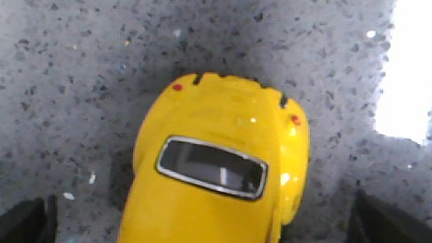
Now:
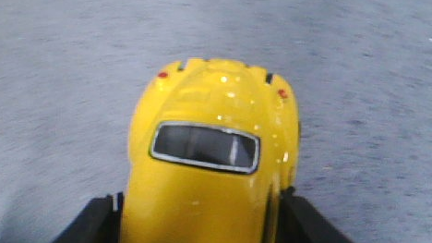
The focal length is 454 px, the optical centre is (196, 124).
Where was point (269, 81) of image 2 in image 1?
moved
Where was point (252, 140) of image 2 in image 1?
moved
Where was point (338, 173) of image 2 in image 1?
[128, 42]
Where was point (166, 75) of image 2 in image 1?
moved
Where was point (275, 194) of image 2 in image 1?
on the gripper
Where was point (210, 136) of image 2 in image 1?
moved
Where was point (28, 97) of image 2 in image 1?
out of view
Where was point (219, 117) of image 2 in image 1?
moved
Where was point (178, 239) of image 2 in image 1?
moved
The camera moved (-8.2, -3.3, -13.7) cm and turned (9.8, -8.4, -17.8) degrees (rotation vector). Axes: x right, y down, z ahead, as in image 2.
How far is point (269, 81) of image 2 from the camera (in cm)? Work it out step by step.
Match in image 1: it moved, so can't triangulate
Depth ~ 12.3 cm
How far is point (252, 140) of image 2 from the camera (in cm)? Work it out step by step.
Match in image 1: it moved, so can't triangulate
Depth ~ 10.5 cm
